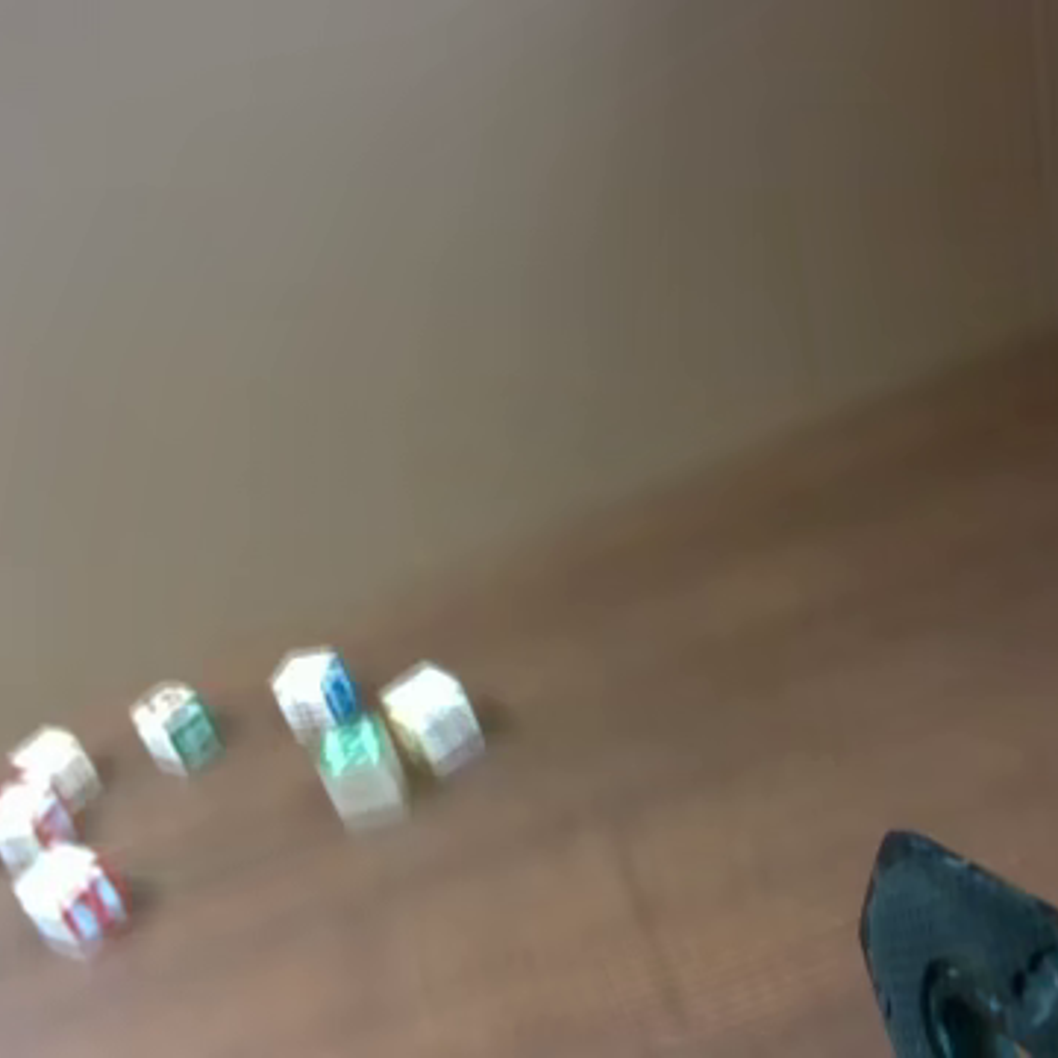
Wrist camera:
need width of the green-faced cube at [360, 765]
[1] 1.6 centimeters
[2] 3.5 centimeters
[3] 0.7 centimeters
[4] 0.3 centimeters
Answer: [2] 3.5 centimeters
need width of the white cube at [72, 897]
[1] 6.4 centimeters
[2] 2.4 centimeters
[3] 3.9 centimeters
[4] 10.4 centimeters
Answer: [3] 3.9 centimeters
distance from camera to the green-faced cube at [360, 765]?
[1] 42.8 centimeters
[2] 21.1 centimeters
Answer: [1] 42.8 centimeters
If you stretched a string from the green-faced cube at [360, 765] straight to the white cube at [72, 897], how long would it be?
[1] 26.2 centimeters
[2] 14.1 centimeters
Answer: [2] 14.1 centimeters
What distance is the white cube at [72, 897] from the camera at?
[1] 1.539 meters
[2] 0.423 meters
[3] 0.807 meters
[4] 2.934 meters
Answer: [2] 0.423 meters
